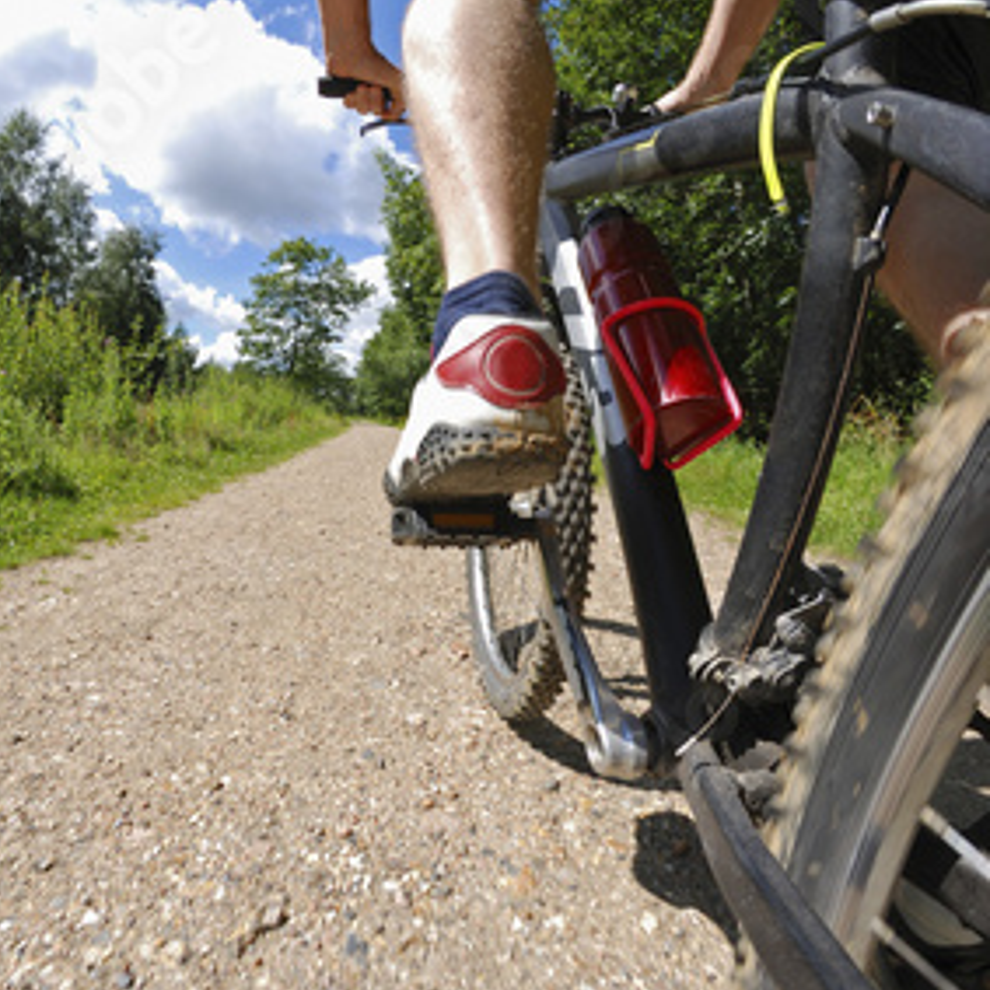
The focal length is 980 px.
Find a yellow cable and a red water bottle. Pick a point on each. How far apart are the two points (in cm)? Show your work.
Yellow cable: pixel (767, 124), depth ≈ 56.9 cm
Red water bottle: pixel (655, 344), depth ≈ 66.3 cm
Gap in the image plane ≈ 12.3 cm
Depth gap = 66.3 − 56.9 = 9.4 cm
Straight-line distance = √(gap in the image plane² + depth gap²) = √(12.3² + 9.4²) = 15.5 cm
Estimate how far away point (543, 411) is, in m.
0.556
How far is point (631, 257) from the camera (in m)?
0.713
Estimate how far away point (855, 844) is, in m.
0.386
